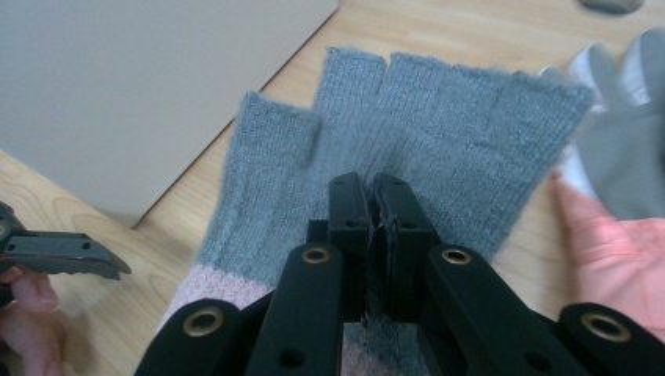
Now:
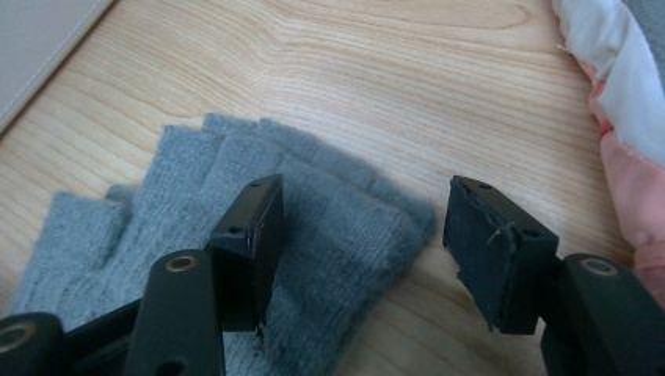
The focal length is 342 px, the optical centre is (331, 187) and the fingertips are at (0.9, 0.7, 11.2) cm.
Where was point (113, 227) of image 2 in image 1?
[312, 208]
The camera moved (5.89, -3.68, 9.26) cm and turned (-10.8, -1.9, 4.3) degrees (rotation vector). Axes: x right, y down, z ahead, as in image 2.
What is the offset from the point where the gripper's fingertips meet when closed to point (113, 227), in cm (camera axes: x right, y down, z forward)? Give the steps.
In image 1: (312, 208)
Lens distortion: small
Without the rotation = (312, 208) rotated by (10.8, 1.9, -4.3) degrees = (323, 144)
Shift in x = 323 − 113 = 210 px
Pixels from centre = 323 − 331 = -8 px
Depth = (focal length × move right − pixels from centre × move ahead) ÷ shift = (342 × 5.89 − (-8) × 9.26) ÷ 210 = (2014.38 − (-74.08)) ÷ 210 = 2088.46 ÷ 210 = 9.9 cm
Right of the camera = (x − centre x) × depth ÷ focal length = (113 − 331) × 9.9 ÷ 342 = -6.3 cm
Down from the camera = (y − centre y) × depth ÷ focal length = (227 − 187) × 9.9 ÷ 342 = 1.2 cm
Offset = (right, down, depth) − fingertips = (-6.3, 1.2, 9.9) − (0.9, 0.7, 11.2) = (-7.2, 0.5, -1.3) cm
Between the fingers? no
